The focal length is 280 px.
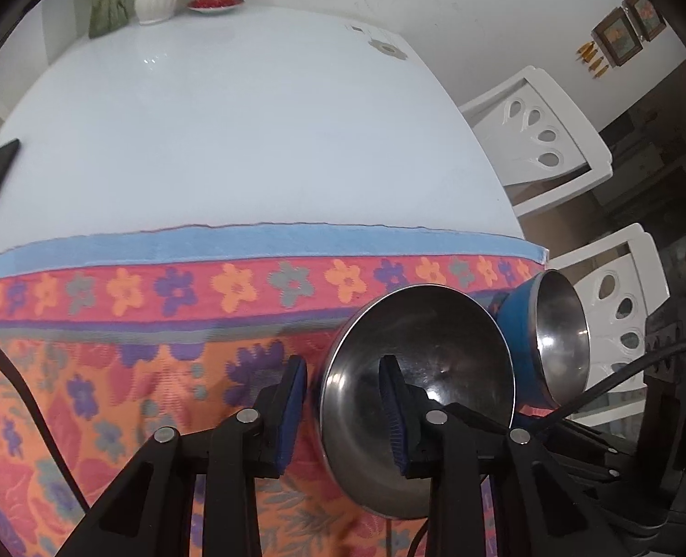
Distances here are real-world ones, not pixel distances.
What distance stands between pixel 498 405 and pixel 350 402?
0.089 meters

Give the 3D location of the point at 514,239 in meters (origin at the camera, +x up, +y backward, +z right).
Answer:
(0.048, -0.288, 0.204)

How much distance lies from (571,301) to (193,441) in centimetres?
28.6

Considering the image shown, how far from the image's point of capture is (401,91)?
0.348m

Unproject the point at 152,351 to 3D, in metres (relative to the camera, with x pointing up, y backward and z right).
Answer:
(-0.041, -0.133, -0.111)

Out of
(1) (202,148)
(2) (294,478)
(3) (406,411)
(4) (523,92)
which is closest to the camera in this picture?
(3) (406,411)

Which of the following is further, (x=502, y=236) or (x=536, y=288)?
(x=502, y=236)

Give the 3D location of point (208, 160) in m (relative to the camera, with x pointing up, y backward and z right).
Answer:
(0.097, -0.195, -0.109)

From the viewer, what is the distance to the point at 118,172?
164 mm

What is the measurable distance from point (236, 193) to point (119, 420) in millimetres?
175

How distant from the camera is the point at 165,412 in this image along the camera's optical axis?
12.3cm

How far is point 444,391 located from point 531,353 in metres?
0.065

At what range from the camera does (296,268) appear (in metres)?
0.184

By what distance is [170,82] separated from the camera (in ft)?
0.709

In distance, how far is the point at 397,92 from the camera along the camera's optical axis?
341 mm

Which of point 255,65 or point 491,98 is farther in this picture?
point 491,98

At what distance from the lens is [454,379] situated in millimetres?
154

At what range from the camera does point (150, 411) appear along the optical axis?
0.392 feet

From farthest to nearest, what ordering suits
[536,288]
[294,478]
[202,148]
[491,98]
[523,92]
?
[491,98]
[523,92]
[202,148]
[536,288]
[294,478]

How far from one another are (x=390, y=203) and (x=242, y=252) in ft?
0.447

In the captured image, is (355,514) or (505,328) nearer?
(355,514)

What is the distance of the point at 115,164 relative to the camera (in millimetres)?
165

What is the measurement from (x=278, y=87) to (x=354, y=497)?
0.360 m
